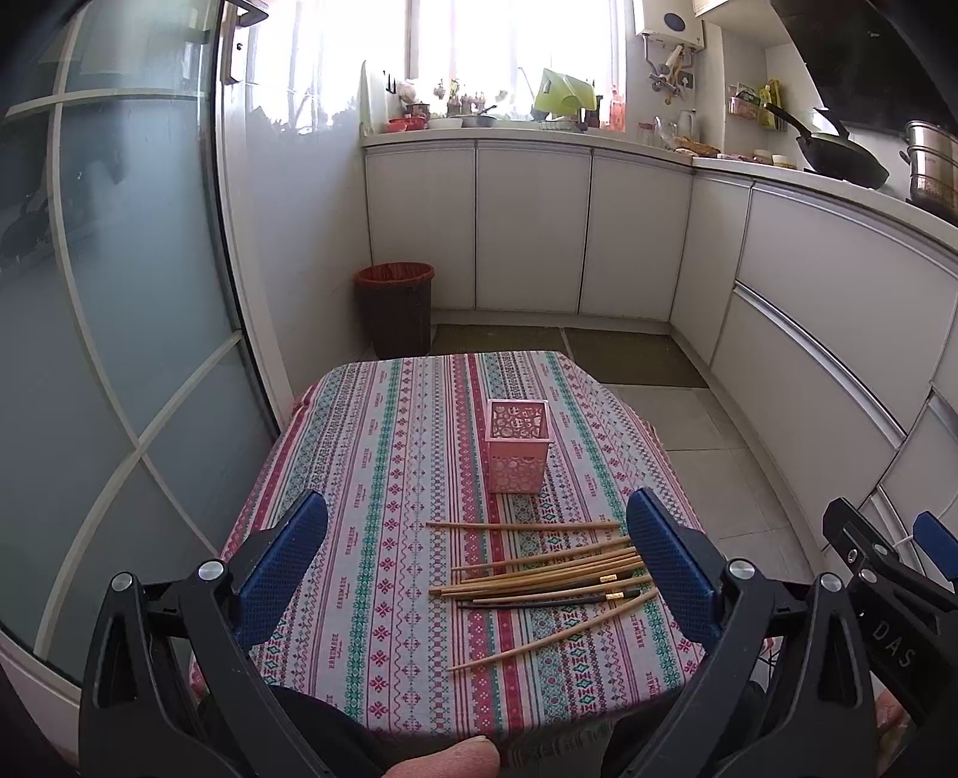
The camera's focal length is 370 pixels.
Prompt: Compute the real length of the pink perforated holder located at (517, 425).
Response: 0.120m

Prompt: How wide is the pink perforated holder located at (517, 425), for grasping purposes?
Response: 0.070m

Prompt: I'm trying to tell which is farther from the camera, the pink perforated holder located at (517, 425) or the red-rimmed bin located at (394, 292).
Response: the red-rimmed bin

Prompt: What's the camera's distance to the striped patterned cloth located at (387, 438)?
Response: 0.557m

